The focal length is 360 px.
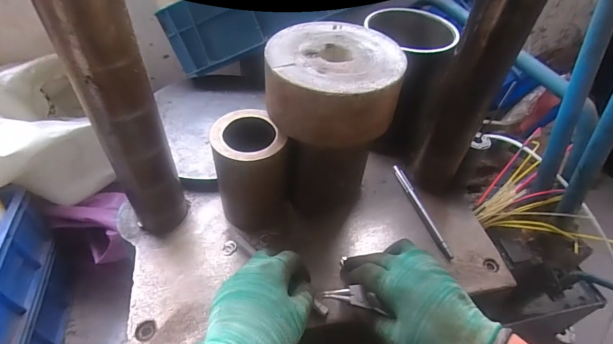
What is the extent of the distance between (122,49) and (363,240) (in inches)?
13.67

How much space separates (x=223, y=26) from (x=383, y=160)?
14.02 inches

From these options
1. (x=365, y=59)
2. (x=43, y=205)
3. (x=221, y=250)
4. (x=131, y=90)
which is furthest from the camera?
(x=43, y=205)

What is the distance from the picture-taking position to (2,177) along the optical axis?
675 mm

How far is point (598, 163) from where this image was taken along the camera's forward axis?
477mm

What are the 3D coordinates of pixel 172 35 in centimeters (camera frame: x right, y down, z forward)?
(-22.8, -23.4, 62.0)

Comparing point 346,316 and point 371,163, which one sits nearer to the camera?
point 346,316

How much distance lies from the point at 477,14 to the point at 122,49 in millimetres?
346

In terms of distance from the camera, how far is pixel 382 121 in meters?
0.380

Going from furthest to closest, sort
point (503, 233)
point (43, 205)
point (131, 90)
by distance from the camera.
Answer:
1. point (43, 205)
2. point (503, 233)
3. point (131, 90)

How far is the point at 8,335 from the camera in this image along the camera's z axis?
62.7 centimetres

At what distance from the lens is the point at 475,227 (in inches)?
19.98

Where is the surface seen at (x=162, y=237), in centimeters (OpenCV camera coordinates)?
(-18.8, 8.5, 47.1)

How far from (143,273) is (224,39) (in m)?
0.406

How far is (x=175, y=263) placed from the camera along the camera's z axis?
44.7cm

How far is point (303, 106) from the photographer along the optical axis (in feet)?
1.128

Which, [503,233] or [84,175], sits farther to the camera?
[84,175]

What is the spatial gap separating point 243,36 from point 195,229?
347 mm

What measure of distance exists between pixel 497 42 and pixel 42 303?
2.924ft

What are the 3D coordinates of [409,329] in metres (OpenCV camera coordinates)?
(0.099, 0.152, 0.348)

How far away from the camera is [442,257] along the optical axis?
47.1cm

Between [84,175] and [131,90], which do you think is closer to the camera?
[131,90]

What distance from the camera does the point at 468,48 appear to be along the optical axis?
0.403 m
